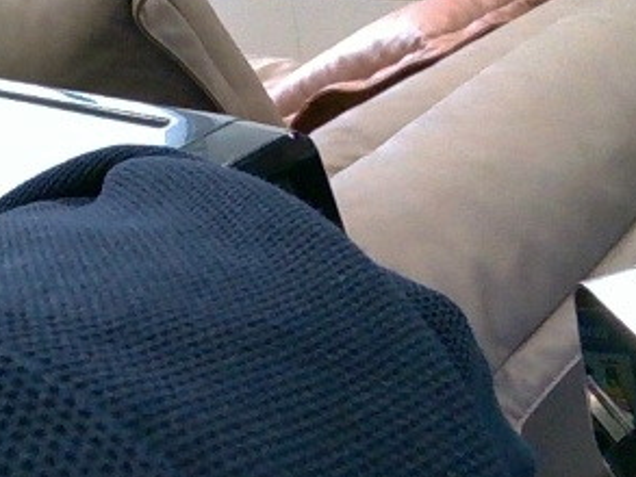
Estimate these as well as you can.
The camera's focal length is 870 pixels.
Query: Tell me the distance from the camera to the spot at (276, 434).
[A] 0.9 inches [B] 1.5 inches [C] 2.5 inches
Result: [C] 2.5 inches
Query: Which of these is closer to the viewer: the spot at (413, 252) or the spot at (14, 113)?
[A] the spot at (14, 113) [B] the spot at (413, 252)
Result: [A] the spot at (14, 113)
Query: distance from camera to the spot at (357, 402)?
[A] 2.6 inches [B] 1.2 inches [C] 5.7 inches [D] 0.5 inches
Result: [A] 2.6 inches
Query: If I'm looking through this camera, how far away is the spot at (294, 387)?
[A] 2.6 inches [B] 1.2 inches [C] 0.6 inches [D] 0.3 inches
Result: [A] 2.6 inches
Query: Work out how far the spot at (220, 215) is from the camera's viewpoint.
[A] 3.1 inches [B] 0.7 inches [C] 0.4 inches [D] 1.5 inches
Result: [A] 3.1 inches
Query: depth of the spot at (163, 5)
[A] 26.3 inches [B] 38.5 inches
Result: [A] 26.3 inches
Query: How far is the spot at (413, 252) located from the spot at (357, 402)?
[A] 17.3 inches [B] 33.9 inches
Result: [A] 17.3 inches
